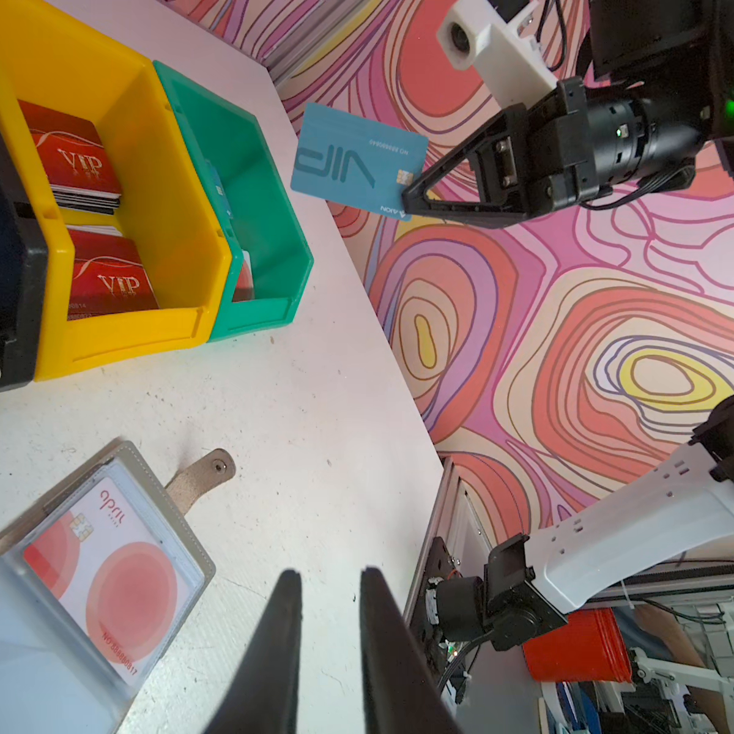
Relative to the yellow bin at (x=43, y=59), the green bin at (x=219, y=128) in camera depth is farther.
from the camera's view, the light blue card is, relative to the yellow bin at (x=43, y=59), on the right.
In the image, the sideways direction away from the green bin at (x=219, y=128) for the gripper is right.
best vertical move in the frame to get away from the yellow bin at (x=43, y=59): down
